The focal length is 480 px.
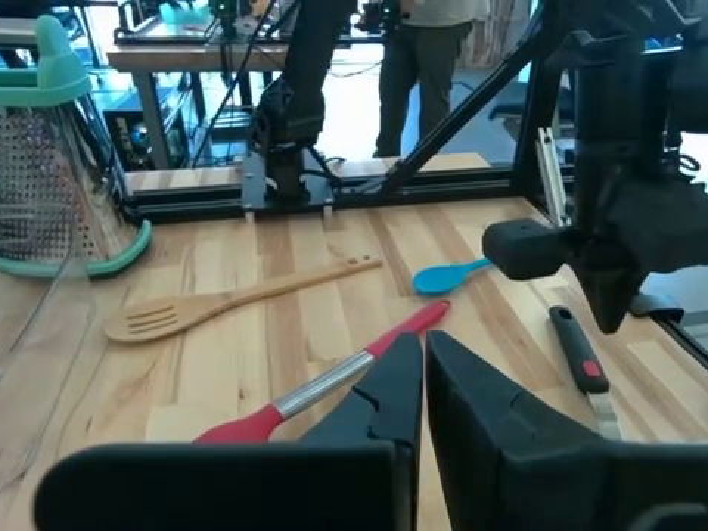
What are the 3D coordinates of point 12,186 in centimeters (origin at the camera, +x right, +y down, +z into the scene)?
(-34.9, -8.1, 50.7)

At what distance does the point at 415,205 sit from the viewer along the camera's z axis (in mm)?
707

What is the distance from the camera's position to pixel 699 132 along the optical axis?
266 millimetres

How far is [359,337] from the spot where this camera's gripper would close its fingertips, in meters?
0.366

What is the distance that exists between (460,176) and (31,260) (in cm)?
58.2

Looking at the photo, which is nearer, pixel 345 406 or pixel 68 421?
pixel 345 406

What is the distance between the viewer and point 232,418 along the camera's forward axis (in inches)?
15.37

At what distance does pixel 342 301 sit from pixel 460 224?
0.235m

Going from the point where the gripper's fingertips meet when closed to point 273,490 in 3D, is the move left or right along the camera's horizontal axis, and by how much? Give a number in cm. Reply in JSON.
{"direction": "left", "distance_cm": 2.3}

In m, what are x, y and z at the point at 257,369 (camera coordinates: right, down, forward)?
(-0.086, 0.094, 0.434)

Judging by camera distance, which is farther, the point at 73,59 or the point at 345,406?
the point at 73,59

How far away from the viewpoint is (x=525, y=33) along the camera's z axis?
2.050ft

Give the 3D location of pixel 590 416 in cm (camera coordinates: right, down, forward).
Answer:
(19.7, 12.6, 38.4)

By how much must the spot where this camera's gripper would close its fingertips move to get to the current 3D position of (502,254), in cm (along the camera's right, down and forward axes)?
(8.7, -2.8, 22.0)

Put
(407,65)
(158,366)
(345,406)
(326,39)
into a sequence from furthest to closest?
(407,65) → (326,39) → (158,366) → (345,406)

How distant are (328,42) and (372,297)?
0.287 m

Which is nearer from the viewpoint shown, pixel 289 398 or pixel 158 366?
pixel 289 398

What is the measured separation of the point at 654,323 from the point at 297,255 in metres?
0.407

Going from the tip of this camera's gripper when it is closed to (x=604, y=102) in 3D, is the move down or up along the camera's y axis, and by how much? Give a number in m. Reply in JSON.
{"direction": "up", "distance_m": 0.124}

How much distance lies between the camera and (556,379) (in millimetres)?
419

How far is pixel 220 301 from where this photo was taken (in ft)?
1.672

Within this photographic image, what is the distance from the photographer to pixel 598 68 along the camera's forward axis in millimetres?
291

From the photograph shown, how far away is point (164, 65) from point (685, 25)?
1763 mm

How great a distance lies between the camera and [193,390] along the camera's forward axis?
41.5 cm

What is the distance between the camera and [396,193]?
705 millimetres

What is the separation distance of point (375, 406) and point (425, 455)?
0.318 m

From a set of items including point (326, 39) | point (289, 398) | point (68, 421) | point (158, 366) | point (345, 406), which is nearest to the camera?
point (345, 406)
